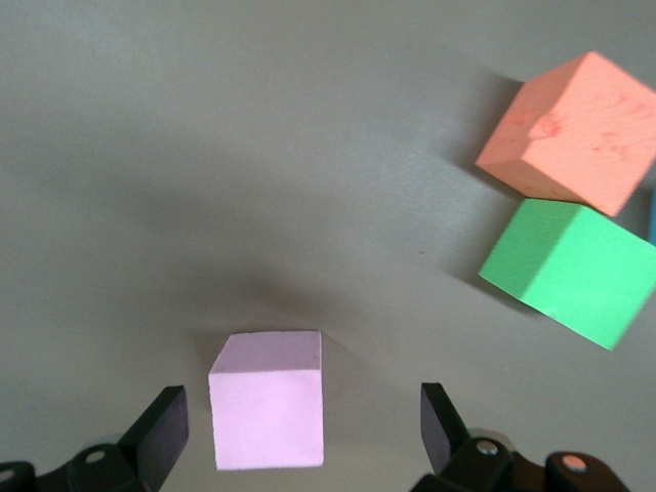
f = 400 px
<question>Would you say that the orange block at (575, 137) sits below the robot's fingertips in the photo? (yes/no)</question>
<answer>No.</answer>
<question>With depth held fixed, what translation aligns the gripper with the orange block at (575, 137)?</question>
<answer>Aiming the tool tip at the orange block at (575, 137) without moving forward requires 0.134 meters right and 0.110 meters up.</answer>
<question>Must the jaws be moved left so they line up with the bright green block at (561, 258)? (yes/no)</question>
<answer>no</answer>
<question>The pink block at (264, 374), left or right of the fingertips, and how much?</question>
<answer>The side-to-side move that centers the gripper on the pink block at (264, 374) is 0.024 meters left.</answer>
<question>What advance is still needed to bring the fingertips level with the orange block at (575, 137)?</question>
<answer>Along the gripper's pointing direction, the orange block at (575, 137) lies ahead of the fingertips by 0.045 meters.</answer>
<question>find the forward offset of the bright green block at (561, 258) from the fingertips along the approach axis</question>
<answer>Along the gripper's pointing direction, the bright green block at (561, 258) lies ahead of the fingertips by 0.050 meters.</answer>
